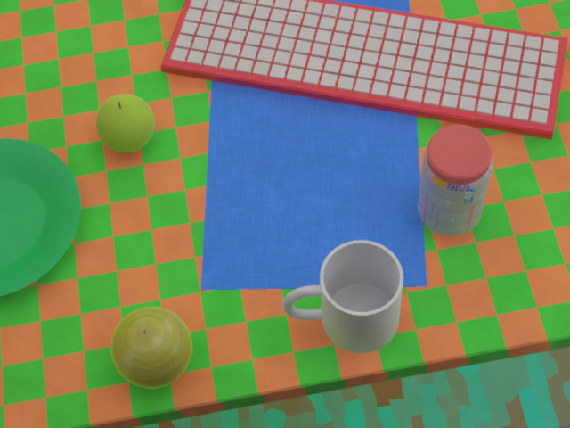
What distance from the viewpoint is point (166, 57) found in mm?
1190

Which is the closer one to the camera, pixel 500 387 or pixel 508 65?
pixel 508 65

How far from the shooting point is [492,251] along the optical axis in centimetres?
106.8

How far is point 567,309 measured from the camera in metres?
1.03

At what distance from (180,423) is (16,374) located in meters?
0.69

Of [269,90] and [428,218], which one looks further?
[269,90]

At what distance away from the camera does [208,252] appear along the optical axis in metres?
1.08

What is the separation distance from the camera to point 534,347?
40.45 inches

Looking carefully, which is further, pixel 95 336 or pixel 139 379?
pixel 95 336

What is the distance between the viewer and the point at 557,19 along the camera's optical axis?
1.21 meters

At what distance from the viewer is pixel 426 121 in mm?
1147

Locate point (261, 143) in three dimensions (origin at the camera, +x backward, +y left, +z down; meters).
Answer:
(-1.144, 0.025, -0.076)

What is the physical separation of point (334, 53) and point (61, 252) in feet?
1.21

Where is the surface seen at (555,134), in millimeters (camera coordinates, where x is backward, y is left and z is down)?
(-1131, -287, -85)

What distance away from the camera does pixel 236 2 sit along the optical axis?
4.013 ft

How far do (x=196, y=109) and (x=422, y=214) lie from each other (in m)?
0.28

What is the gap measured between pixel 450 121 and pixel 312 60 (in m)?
0.17
